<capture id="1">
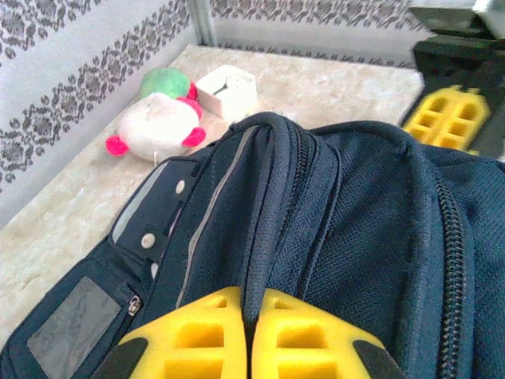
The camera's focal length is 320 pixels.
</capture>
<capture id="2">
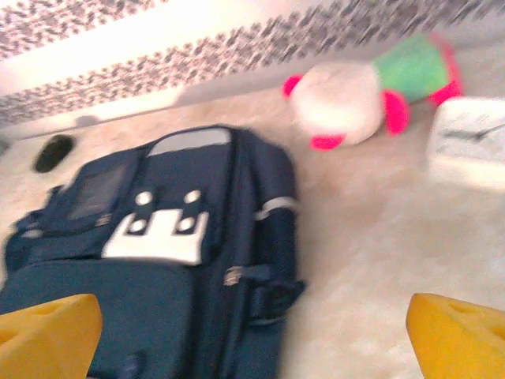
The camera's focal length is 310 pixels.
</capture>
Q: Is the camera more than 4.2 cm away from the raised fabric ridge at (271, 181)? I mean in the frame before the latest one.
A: yes
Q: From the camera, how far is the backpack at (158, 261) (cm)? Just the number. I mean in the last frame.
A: 29.9
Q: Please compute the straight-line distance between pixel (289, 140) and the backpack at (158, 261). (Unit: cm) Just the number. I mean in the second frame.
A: 24.6
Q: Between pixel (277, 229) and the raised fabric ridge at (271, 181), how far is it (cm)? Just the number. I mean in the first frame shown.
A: 1.4
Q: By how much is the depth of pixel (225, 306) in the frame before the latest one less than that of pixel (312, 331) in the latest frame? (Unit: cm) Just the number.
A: 20.3
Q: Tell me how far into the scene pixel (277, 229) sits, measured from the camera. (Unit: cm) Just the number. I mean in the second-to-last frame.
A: 9.1
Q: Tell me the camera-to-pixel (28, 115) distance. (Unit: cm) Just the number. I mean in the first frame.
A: 46.7
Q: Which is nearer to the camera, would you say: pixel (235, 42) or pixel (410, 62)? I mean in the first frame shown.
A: pixel (410, 62)
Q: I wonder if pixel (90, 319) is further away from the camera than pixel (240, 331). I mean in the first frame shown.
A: yes
